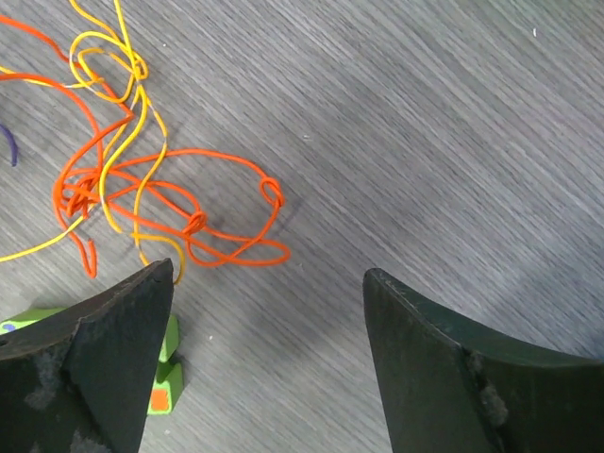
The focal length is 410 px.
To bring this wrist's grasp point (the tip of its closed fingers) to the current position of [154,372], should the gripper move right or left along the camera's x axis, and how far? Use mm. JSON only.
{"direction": "left", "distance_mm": 33}

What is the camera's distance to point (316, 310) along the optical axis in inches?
7.01

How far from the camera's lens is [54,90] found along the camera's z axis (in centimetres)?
16.7

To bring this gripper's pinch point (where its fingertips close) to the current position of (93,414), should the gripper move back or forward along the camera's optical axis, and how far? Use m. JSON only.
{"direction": "back", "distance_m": 0.066}

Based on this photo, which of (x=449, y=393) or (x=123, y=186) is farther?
(x=123, y=186)

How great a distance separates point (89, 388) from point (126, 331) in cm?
2.2

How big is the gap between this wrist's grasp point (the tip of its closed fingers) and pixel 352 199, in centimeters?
5.2

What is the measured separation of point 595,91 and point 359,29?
9.9cm

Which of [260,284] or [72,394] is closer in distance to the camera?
[72,394]

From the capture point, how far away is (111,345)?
92 mm

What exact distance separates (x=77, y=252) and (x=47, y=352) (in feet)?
0.394

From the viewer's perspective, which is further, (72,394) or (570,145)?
(570,145)

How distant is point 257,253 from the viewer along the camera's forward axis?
0.175 m

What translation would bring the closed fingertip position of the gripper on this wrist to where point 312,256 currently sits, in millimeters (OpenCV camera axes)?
(18, -5, 27)

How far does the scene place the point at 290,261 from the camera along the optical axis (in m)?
0.176

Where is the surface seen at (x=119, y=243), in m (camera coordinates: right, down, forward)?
(-0.080, 0.007, 0.173)

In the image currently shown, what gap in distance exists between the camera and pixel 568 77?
0.173 metres

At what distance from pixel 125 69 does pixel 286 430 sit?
6.81 inches

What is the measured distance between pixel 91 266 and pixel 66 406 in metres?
0.114

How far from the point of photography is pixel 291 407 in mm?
182

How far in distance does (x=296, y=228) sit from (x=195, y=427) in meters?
0.101

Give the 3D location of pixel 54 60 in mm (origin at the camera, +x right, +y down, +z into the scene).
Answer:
(-106, -71, 166)

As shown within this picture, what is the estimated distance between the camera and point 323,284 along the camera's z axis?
0.177 meters

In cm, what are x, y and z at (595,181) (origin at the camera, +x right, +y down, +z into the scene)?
(12.2, -1.9, 17.7)

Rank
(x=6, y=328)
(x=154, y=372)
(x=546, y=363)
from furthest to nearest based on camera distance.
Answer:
(x=6, y=328) → (x=154, y=372) → (x=546, y=363)

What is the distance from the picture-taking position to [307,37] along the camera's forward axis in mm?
168

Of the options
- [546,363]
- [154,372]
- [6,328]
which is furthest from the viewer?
[6,328]
